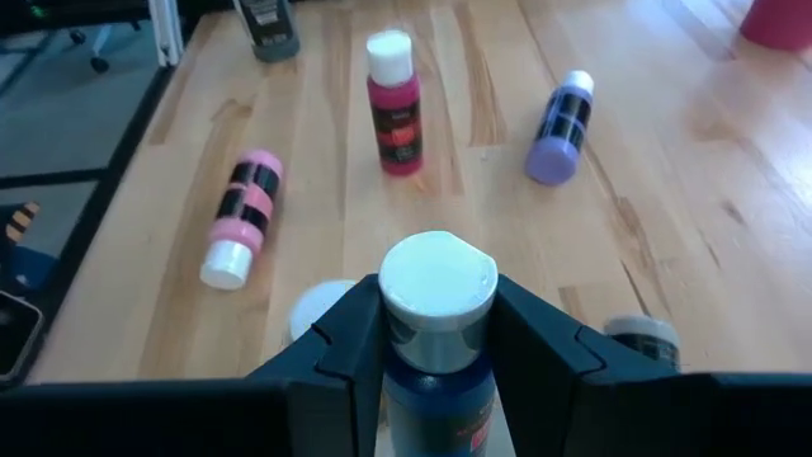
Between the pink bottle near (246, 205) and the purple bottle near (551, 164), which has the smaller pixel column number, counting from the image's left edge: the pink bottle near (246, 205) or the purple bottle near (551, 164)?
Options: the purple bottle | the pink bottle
the pink bottle
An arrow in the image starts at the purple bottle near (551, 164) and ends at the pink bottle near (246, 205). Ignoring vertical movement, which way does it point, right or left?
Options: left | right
left
